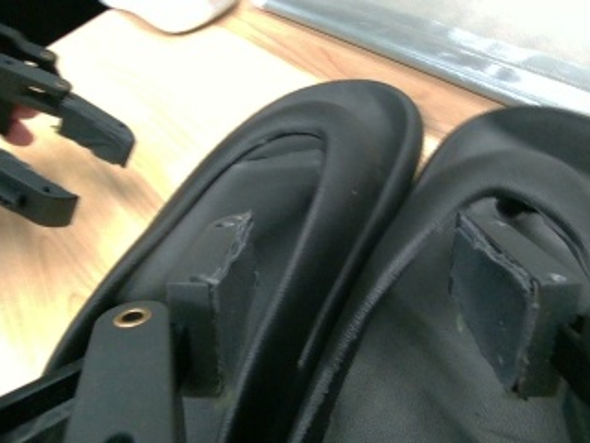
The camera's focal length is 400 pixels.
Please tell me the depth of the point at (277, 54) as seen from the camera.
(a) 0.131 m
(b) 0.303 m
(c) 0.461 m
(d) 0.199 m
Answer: b
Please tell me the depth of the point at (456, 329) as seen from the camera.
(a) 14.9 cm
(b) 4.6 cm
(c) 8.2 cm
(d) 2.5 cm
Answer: a
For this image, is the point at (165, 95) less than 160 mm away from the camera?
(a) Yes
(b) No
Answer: b
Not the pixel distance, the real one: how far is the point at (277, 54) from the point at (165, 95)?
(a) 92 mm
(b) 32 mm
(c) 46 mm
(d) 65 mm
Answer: a
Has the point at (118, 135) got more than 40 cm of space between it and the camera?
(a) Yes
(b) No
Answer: b
